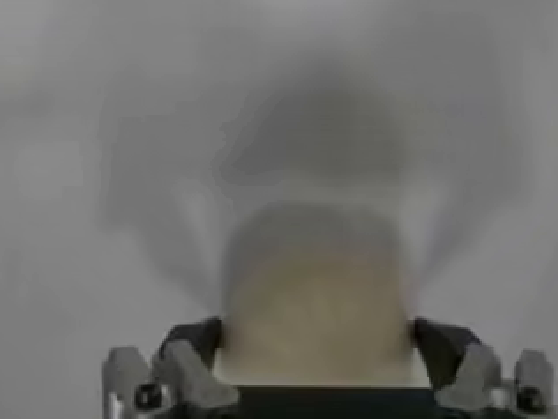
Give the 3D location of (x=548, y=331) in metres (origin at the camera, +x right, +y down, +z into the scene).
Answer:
(0.118, 0.053, 0.250)

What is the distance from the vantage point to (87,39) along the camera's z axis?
0.735 feet

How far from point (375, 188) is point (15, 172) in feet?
0.47

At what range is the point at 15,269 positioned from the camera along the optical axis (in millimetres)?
226

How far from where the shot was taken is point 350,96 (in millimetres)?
241

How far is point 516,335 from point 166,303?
152 mm

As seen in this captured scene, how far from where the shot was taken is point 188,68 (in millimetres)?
232

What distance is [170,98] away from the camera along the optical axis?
23.2cm

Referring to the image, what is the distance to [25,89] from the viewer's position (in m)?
0.22

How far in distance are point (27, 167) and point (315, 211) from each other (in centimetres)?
11.5

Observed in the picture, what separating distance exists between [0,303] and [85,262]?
1.36 inches

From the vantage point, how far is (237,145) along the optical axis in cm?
23.8

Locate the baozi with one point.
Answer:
(316, 283)

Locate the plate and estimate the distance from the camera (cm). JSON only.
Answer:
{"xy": [76, 133], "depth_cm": 22.7}

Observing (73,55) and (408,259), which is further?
(408,259)

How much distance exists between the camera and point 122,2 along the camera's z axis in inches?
8.83

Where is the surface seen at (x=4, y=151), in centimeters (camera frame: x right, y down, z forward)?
(-10.5, -2.2, 22.2)

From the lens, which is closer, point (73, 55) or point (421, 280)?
point (73, 55)
